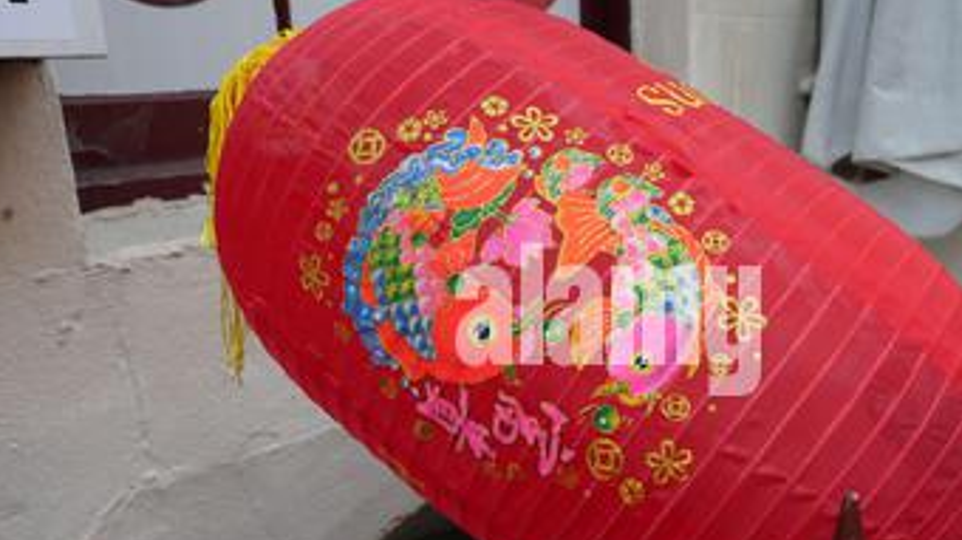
<question>If you measured from the camera, would the yellow tassel or the red paper lantern at (x=657, y=422) be closer?</question>
<answer>red paper lantern</answer>
